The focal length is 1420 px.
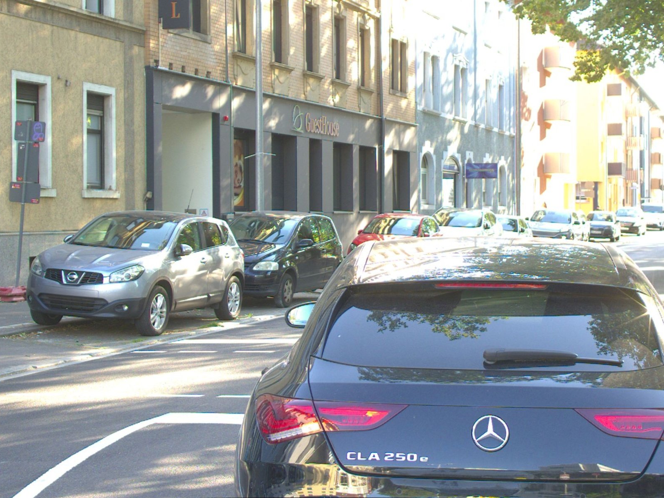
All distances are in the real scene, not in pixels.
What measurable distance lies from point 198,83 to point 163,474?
73.1 ft

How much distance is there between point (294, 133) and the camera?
1426 inches

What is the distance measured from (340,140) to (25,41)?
1658 cm

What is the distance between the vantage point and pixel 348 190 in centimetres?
4205

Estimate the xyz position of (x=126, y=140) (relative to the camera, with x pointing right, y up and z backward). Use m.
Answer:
(-3.98, 2.08, -27.44)

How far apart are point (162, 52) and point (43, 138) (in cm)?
605

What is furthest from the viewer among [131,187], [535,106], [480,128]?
[535,106]

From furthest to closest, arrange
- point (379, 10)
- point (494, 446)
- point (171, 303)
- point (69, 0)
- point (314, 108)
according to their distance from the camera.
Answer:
point (379, 10) → point (314, 108) → point (69, 0) → point (171, 303) → point (494, 446)

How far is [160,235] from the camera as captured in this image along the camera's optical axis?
2163 cm

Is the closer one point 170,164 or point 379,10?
point 170,164

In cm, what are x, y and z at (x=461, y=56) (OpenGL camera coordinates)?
(492, 724, -5393)

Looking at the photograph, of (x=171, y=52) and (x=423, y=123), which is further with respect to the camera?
(x=423, y=123)

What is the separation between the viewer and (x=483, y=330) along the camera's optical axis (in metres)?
4.74

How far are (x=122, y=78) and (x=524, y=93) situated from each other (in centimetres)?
4099

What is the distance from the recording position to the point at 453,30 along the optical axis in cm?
5267

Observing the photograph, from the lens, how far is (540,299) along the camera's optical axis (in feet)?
15.6

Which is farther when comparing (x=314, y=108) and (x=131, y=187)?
(x=314, y=108)

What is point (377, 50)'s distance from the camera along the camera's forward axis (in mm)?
43880

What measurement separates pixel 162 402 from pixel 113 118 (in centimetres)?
1617

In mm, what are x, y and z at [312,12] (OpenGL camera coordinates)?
(-518, 6246, -37813)

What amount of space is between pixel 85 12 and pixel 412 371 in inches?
877

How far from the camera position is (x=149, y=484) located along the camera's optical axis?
8.24 m

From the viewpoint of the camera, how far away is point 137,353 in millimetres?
17023
